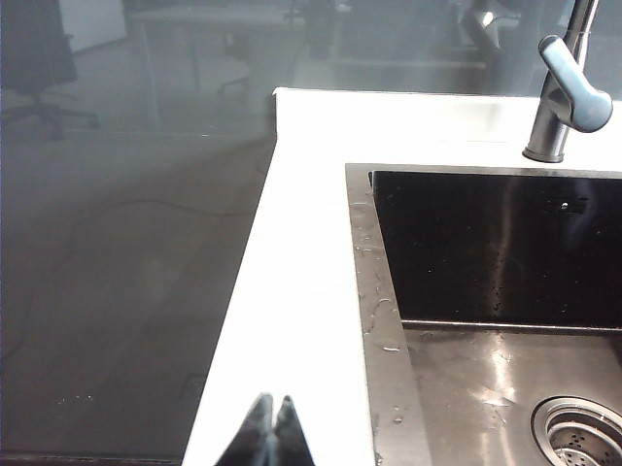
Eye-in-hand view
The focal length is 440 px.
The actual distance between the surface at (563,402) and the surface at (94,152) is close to 661 mm.
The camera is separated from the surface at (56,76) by 569 mm.
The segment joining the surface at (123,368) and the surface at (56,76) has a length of 520 mm.
